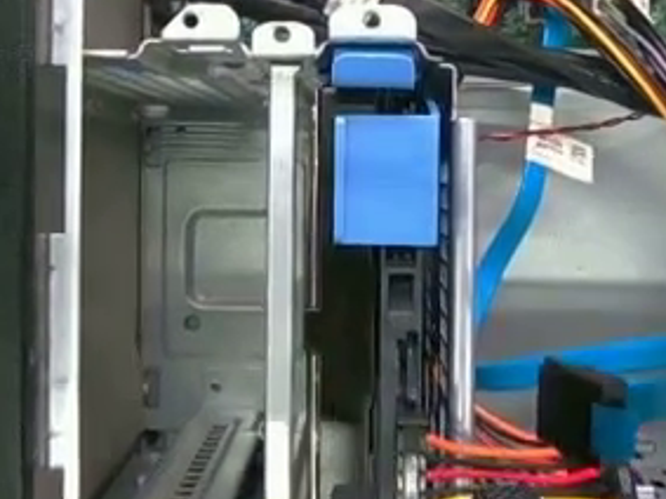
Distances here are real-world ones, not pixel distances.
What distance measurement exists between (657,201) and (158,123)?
187mm

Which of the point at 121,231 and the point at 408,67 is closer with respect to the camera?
the point at 408,67

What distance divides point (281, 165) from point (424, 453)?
65mm

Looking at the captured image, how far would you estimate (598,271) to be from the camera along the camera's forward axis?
1.142ft

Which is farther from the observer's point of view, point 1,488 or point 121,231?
point 121,231

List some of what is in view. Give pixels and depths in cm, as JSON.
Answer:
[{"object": "disk", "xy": [387, 180], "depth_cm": 18.7}, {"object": "metal cage wall", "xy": [212, 302], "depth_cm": 34.6}]

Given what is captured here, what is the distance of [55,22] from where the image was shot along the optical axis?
0.578ft

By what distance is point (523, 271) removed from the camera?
0.35 meters

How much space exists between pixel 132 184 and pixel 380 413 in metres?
0.17

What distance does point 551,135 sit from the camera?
28.2cm

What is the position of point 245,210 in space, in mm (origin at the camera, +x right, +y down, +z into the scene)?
(-31, -14, 343)

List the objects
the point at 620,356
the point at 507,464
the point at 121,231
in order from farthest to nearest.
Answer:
the point at 121,231, the point at 620,356, the point at 507,464

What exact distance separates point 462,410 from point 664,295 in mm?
176

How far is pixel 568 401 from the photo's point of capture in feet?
0.70

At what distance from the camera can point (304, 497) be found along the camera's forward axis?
0.20m

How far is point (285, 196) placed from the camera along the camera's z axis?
191mm

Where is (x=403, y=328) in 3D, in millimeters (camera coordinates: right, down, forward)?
(15, 16, 195)

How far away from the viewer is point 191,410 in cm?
34.9
